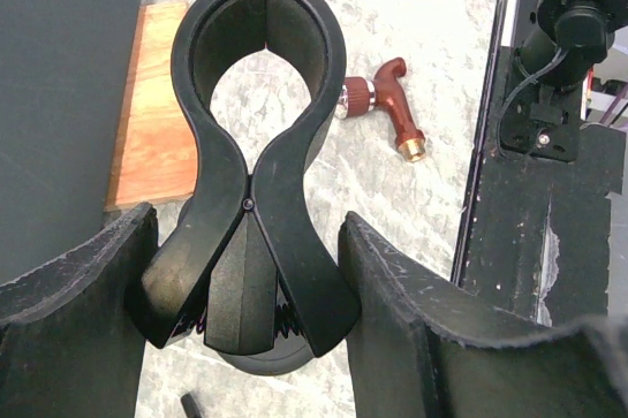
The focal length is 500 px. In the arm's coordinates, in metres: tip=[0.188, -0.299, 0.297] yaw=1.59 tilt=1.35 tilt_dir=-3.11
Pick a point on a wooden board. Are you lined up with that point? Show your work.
Wooden board: at (153, 164)
Going straight down, the gripper lands at: (252, 219)
Error right in the image ≈ -0.114 m
Error up in the image ≈ 0.148 m
Image right, in the arm's axes = (cos(yaw), sin(yaw)) = (cos(1.59), sin(1.59)) = (-0.019, 1.000)
Image up, in the arm's axes = (-sin(yaw), cos(yaw)) = (-1.000, -0.019)
Move = error right × image right + error up × image up = -0.114 × (-0.019, 1.000) + 0.148 × (-1.000, -0.019) = (-0.146, -0.117) m
Target = tip + move = (0.188, -0.299) + (-0.146, -0.117) = (0.042, -0.416) m
Distance to move = √((-0.146)² + (-0.117)²) = 0.187 m
Lined up (within 0.02 m)? 0.187 ≥ 0.02, so no
